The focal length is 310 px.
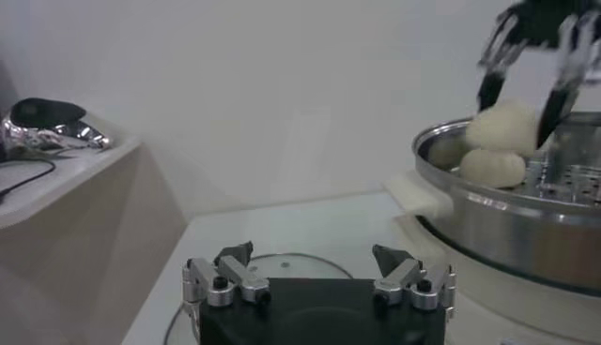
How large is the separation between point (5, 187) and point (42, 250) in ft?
1.406

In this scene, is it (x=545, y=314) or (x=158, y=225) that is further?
(x=158, y=225)

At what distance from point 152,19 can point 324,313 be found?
2.103 ft

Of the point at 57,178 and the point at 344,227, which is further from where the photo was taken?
the point at 344,227

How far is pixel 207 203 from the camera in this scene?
737 millimetres

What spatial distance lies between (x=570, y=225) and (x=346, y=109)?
48.3cm

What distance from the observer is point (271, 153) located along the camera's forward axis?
69.3 centimetres

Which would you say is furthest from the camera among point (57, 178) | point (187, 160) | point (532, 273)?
point (187, 160)

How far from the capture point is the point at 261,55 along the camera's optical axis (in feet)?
2.011

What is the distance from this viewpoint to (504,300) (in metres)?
0.278

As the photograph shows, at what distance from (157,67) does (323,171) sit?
409mm

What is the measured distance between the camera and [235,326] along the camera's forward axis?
0.126 meters

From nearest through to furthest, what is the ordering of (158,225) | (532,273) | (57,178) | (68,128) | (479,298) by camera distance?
1. (532,273)
2. (479,298)
3. (57,178)
4. (68,128)
5. (158,225)

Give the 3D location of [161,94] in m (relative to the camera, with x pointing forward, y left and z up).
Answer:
(0.636, 0.290, 0.164)

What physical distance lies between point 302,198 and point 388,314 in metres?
0.602

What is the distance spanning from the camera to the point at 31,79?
24.28 inches

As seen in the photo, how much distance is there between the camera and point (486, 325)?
303 mm

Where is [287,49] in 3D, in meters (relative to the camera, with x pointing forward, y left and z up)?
(0.609, 0.028, 0.246)

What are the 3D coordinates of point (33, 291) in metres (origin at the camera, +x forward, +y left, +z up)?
(0.823, 0.722, -0.316)

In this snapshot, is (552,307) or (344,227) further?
(344,227)

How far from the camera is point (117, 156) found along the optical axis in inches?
23.26

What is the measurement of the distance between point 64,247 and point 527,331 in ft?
3.102

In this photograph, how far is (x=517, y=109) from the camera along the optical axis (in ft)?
1.007
